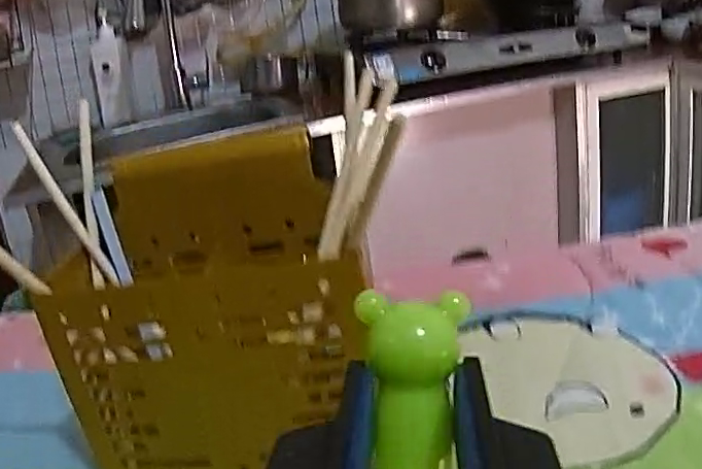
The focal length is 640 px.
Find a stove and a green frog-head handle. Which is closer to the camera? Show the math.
Stove: pixel (433, 57), depth ≈ 127.9 cm
Green frog-head handle: pixel (410, 336), depth ≈ 11.8 cm
Comparison: 11.8 < 127.9
Closer: green frog-head handle
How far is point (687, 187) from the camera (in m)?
1.529
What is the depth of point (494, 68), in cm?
136.3
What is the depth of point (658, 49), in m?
1.610
